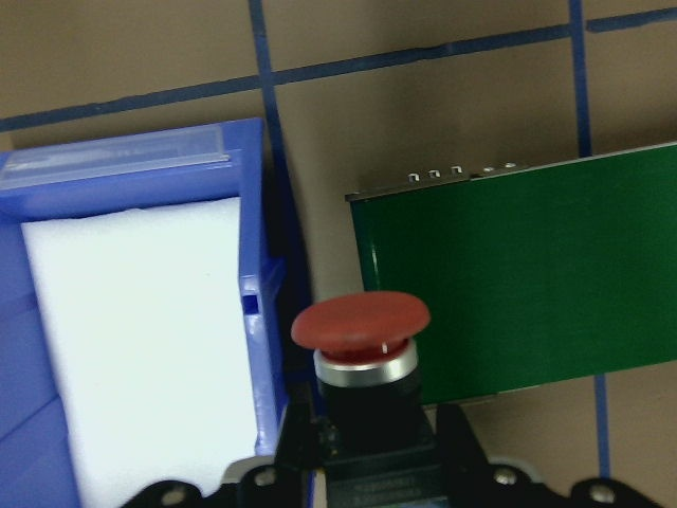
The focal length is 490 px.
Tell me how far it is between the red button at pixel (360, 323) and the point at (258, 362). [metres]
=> 0.16 m.
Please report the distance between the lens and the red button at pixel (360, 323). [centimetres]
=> 15 cm.
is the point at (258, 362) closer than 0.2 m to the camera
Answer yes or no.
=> No.
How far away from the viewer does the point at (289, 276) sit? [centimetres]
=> 39 cm.
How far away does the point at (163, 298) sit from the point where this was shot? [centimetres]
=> 37 cm.
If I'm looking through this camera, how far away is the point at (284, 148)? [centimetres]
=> 38 cm.
